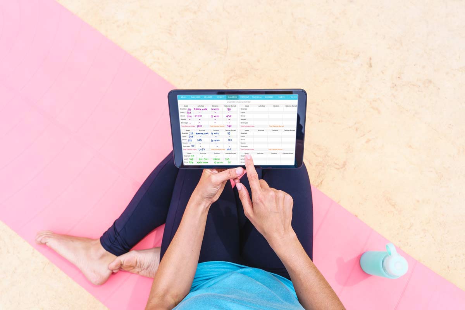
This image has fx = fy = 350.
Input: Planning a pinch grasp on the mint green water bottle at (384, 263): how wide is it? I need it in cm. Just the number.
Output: 6.8
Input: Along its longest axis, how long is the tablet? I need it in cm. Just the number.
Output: 22.6
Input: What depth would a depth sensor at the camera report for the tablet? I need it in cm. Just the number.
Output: 59.7
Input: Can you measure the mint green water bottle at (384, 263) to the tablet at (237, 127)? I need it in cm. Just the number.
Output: 42.6
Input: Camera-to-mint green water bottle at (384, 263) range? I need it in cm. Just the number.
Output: 72.4
